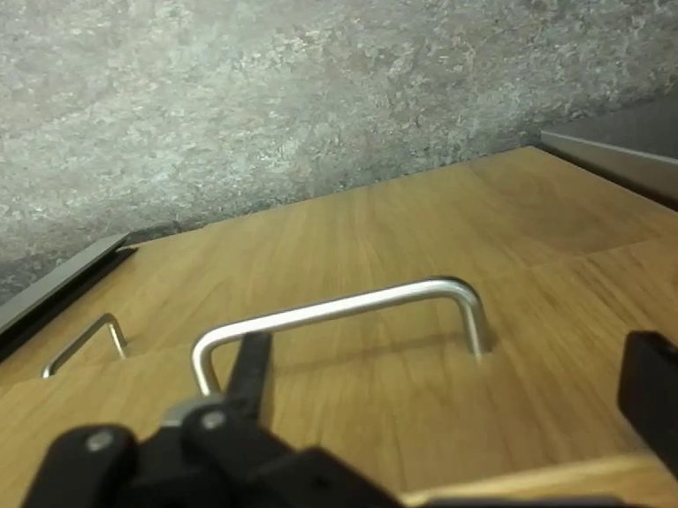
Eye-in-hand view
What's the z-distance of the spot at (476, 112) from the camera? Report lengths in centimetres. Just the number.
95
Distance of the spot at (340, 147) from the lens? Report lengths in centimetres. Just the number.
97
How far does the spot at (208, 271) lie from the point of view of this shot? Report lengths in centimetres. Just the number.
63
